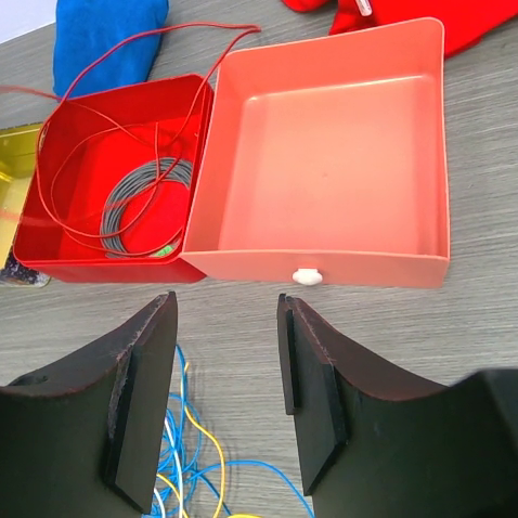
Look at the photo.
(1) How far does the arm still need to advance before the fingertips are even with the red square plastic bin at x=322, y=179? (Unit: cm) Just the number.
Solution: 20.6
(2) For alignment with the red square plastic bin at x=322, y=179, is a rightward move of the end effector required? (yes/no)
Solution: Yes.
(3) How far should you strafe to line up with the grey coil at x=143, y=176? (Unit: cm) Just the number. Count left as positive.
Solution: 9.3
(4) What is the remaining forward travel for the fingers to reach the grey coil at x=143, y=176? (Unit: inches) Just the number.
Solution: 10.3
